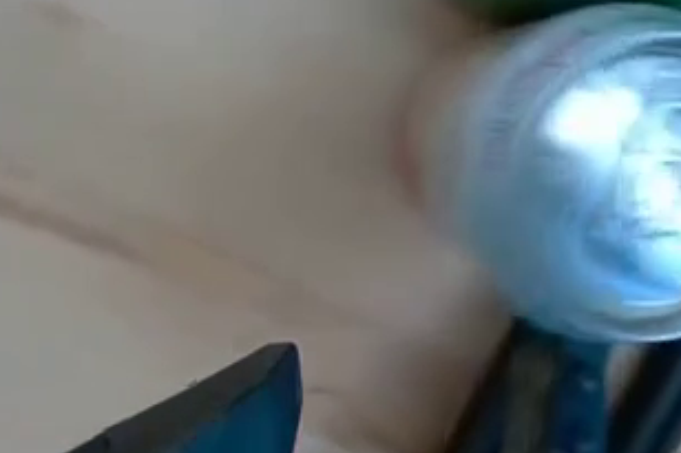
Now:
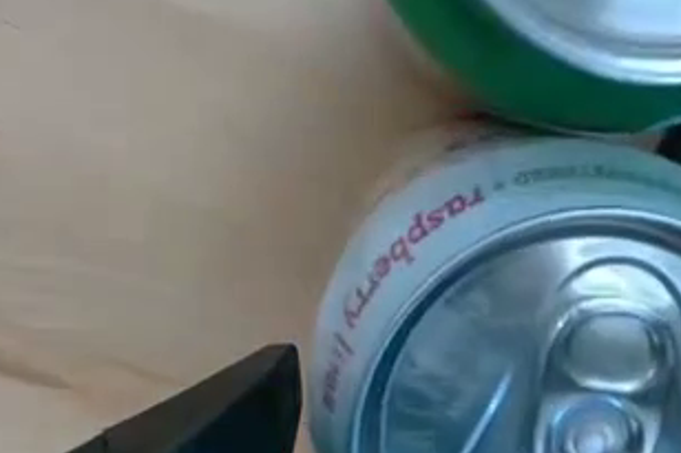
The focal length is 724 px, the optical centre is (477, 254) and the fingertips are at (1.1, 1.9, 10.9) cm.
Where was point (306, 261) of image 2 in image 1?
[353, 156]
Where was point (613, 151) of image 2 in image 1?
[670, 11]
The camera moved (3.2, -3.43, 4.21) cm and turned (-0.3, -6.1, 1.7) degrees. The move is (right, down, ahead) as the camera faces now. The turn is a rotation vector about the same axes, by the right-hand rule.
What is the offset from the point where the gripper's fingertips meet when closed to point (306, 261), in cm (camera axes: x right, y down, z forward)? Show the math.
Match in image 1: (353, 156)
Lens distortion: small
Without the rotation = (353, 156) rotated by (0.3, 6.1, -1.7) degrees = (428, 156)
Shift in x = 428 - 306 = 122 px
Pixels from centre = 428 - 477 = -49 px
Depth = (focal length × move right - pixels from centre × move ahead) / shift = (724 × 3.2 - (-49) × 4.21) / 122 = (2316.8 - (-206.29)) / 122 = 2523.09 / 122 = 20.7 cm
Right of the camera = (x - centre x) × depth / focal length = (306 - 477) × 20.7 / 724 = -4.9 cm
Down from the camera = (y - centre y) × depth / focal length = (261 - 254) × 20.7 / 724 = 0.2 cm
From the fingertips = (right, down, depth) - fingertips = (-4.9, 0.2, 20.7) - (1.1, 1.9, 10.9) = (-6.0, -1.7, 9.8) cm
Between the fingers? no
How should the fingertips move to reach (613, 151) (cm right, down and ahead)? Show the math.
Match in image 1: (670, 11)
Lens distortion: small
Without the rotation = (670, 11) rotated by (0.3, 6.1, -1.7) degrees = (748, -9)
Shift in y = -9 - 151 = -160 px
Pixels from centre = -9 - 254 = -263 px
Depth = (focal length × move down - pixels from centre × move ahead) / shift = (724 × (-3.43) - (-263) × 4.21) / (-160) = (-2483.32 - (-1107.23)) / (-160) = -1376.09 / (-160) = 8.6 cm
Right of the camera = (x - centre x) × depth / focal length = (613 - 477) × 8.6 / 724 = 1.6 cm
Down from the camera = (y - centre y) × depth / focal length = (151 - 254) × 8.6 / 724 = -1.2 cm
From the fingertips = (right, down, depth) - fingertips = (1.6, -1.2, 8.6) - (1.1, 1.9, 10.9) = (0.5, -3.1, -2.3) cm
Between the fingers? no
